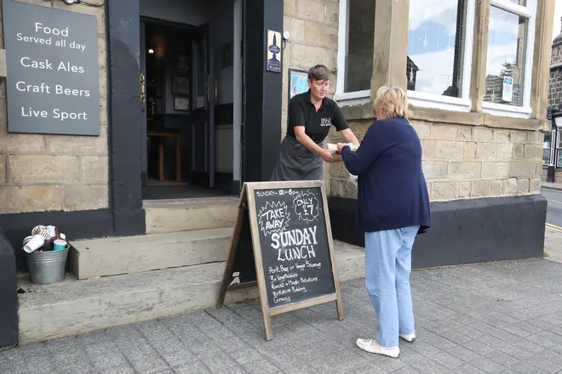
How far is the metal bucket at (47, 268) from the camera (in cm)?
324.4
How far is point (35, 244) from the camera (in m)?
3.208
